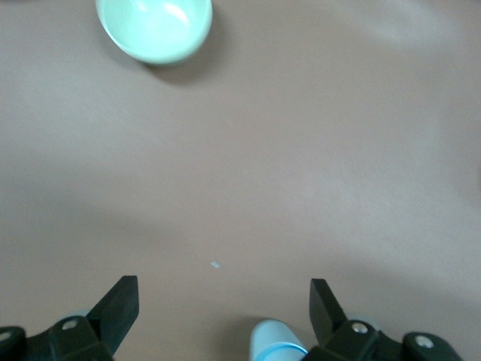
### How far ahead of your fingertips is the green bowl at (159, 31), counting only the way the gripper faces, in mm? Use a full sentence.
The approach-axis offset between the TCP and the green bowl is 257 mm.

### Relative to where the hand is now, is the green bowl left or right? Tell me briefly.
The green bowl lies to the gripper's left.

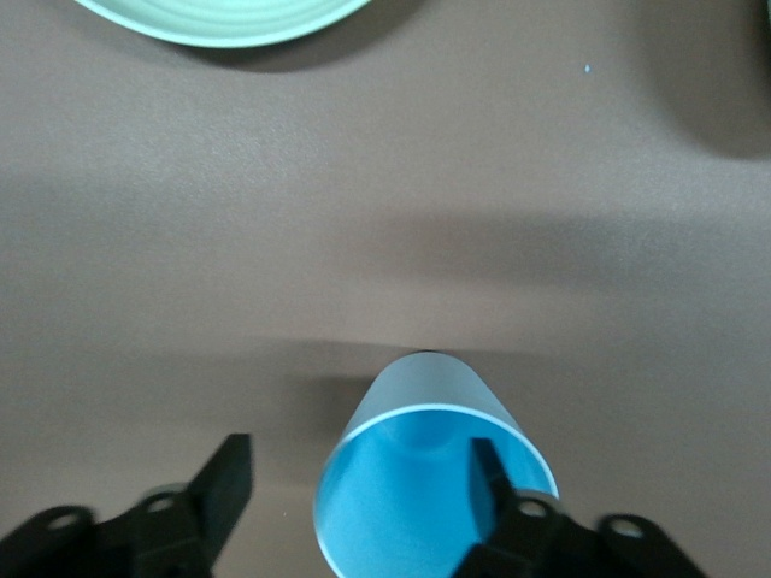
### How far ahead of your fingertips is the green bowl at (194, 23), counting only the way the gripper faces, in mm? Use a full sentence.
The approach-axis offset between the TCP and the green bowl is 32 mm.

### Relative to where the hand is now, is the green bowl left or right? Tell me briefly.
The green bowl lies to the gripper's left.

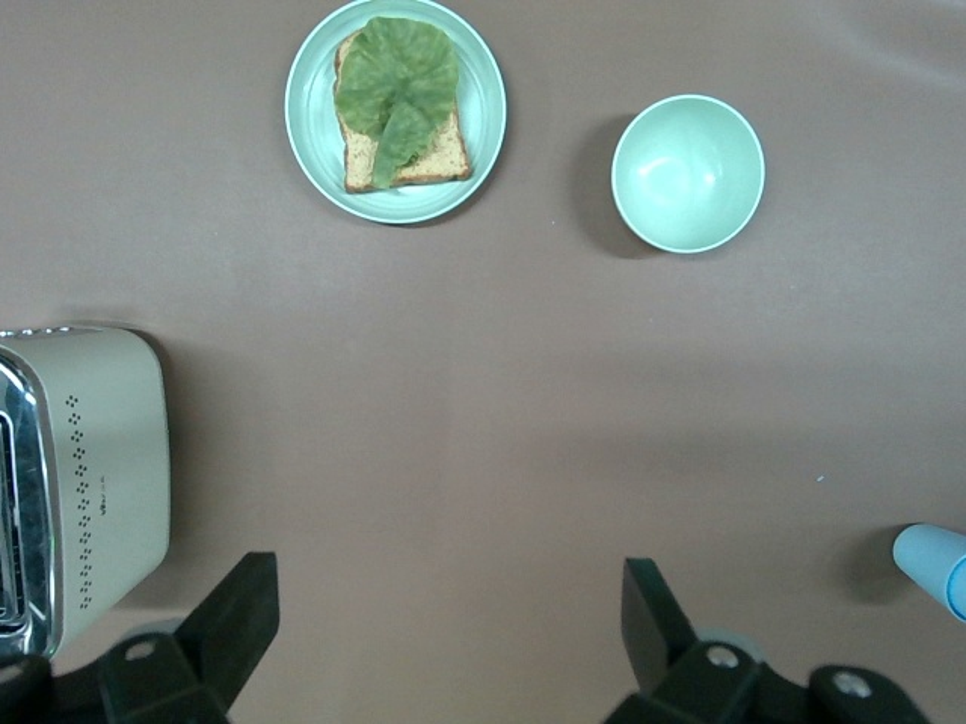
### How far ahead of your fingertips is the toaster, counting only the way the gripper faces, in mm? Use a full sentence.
The approach-axis offset between the TCP and the toaster is 275 mm.

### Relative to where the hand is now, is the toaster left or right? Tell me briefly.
The toaster lies to the gripper's left.

